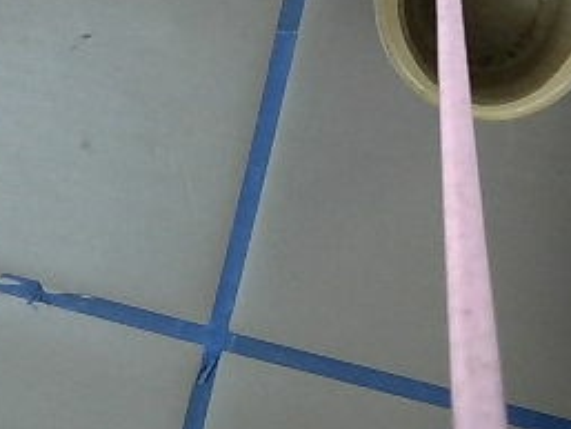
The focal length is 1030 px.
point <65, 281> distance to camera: 527 millimetres
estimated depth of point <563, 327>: 489 millimetres
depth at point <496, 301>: 491 millimetres
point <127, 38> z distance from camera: 496 millimetres
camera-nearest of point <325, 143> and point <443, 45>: point <443, 45>
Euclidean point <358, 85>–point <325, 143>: 32 millimetres
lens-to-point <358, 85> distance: 481 millimetres
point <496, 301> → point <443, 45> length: 275 millimetres
